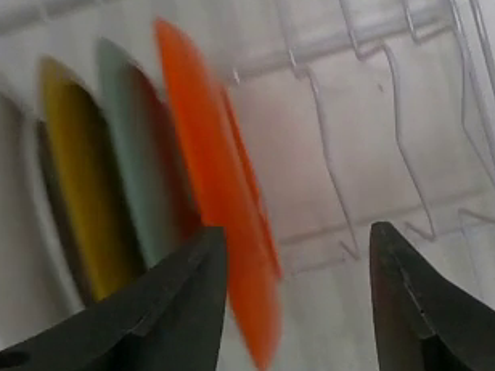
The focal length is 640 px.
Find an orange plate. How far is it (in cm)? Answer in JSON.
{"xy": [225, 188], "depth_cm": 20.5}
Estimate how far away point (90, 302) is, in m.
0.217
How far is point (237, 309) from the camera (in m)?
0.204
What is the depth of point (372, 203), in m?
0.338
